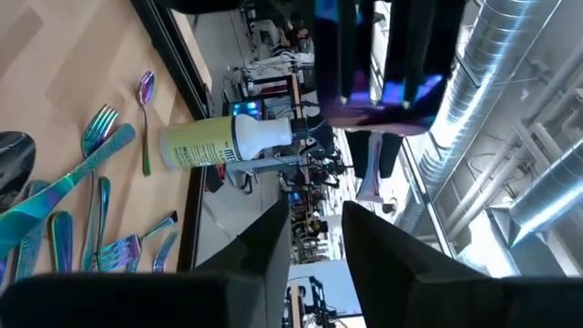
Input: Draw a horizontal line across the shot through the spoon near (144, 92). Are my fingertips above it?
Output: No.
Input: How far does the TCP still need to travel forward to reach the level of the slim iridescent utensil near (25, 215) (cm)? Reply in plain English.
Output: Along the gripper's pointing direction, the slim iridescent utensil near (25, 215) lies ahead of the fingertips by 7.9 centimetres.
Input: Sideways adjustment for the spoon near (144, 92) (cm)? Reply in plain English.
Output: The left/right displacement of the spoon near (144, 92) relative to the tool tip is 19.9 centimetres left.
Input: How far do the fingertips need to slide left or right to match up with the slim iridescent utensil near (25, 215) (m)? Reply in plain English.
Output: I need to move sideways to line up with the slim iridescent utensil near (25, 215), and the move is 0.192 metres left.
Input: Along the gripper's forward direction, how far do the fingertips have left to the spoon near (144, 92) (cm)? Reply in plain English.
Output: Along where the gripper points, the separation between its tips and the spoon near (144, 92) is 29.1 centimetres.
